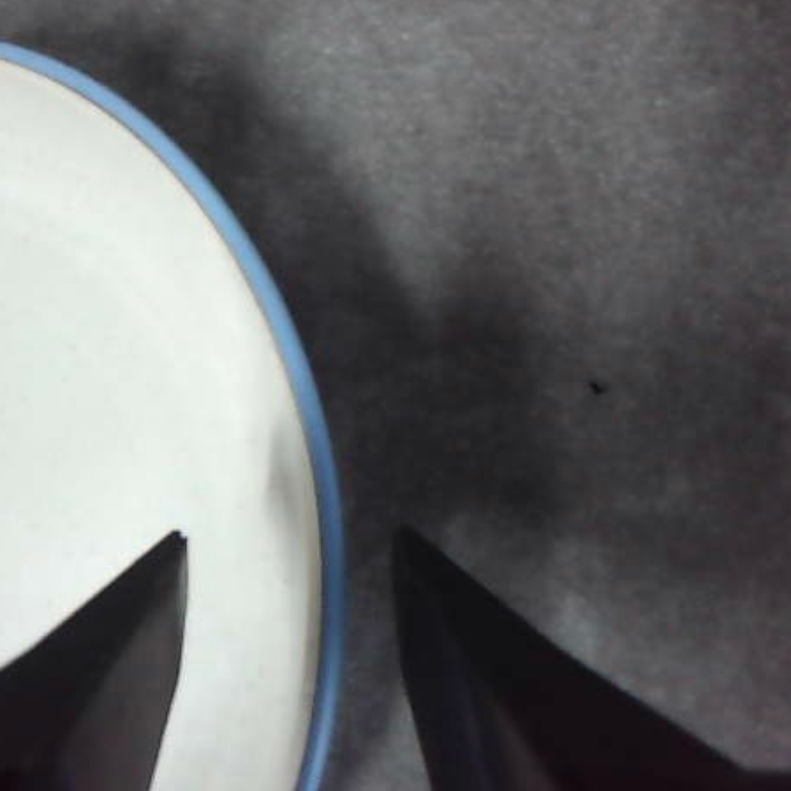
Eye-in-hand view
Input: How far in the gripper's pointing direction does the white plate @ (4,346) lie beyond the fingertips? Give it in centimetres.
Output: 5.3 cm from the fingertips.
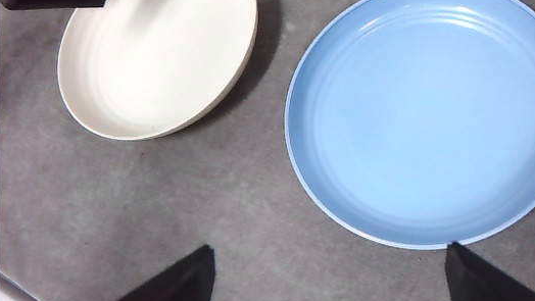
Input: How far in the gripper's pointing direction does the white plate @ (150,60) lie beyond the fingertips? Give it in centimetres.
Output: 32.2 cm from the fingertips.
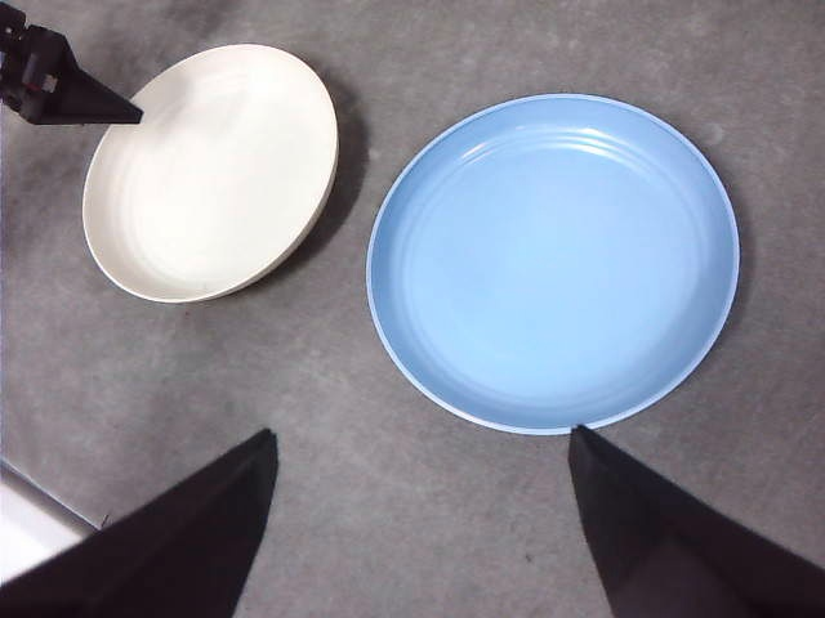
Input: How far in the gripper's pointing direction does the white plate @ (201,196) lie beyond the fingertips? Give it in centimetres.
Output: 31.9 cm from the fingertips.
